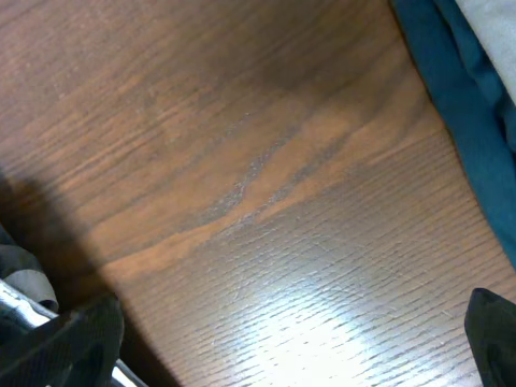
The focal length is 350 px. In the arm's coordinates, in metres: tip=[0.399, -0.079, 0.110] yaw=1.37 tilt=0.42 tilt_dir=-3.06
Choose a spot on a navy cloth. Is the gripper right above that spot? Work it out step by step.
Navy cloth: pixel (488, 161)
Where the gripper would land: (316, 244)
Offset right in the image ≈ 0.097 m
Offset up in the image ≈ 0.051 m
Image right, in the arm's axes = (cos(yaw), sin(yaw)) = (cos(1.37), sin(1.37)) = (0.199, 0.980)
Image up, in the arm's axes = (-sin(yaw), cos(yaw)) = (-0.980, 0.199)
Move = offset right × image right + offset up × image up = 0.097 × (0.199, 0.980) + 0.051 × (-0.980, 0.199) = (-0.031, 0.105) m
Target = tip + move = (0.399, -0.079) + (-0.031, 0.105) = (0.368, 0.026) m
Distance to move = √((-0.031)² + 0.105²) = 0.109 m
Lined up (within 0.02 m)? 0.109 ≥ 0.02, so no
